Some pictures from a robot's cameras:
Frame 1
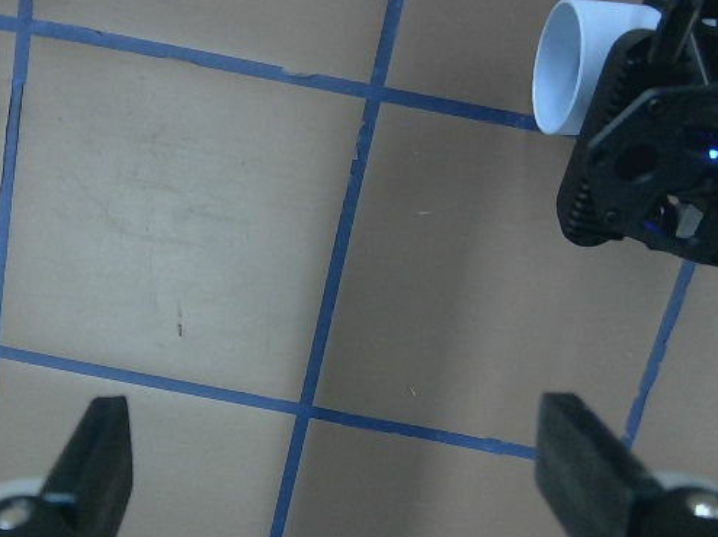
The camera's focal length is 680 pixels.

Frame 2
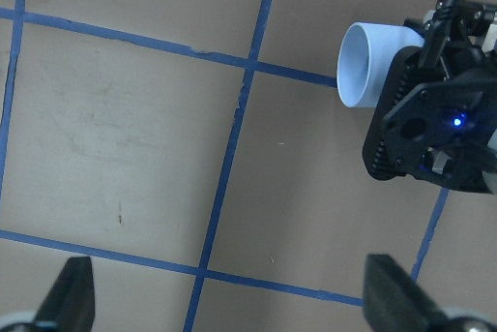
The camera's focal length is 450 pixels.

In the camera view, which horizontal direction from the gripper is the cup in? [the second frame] Right.
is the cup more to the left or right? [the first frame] Right.
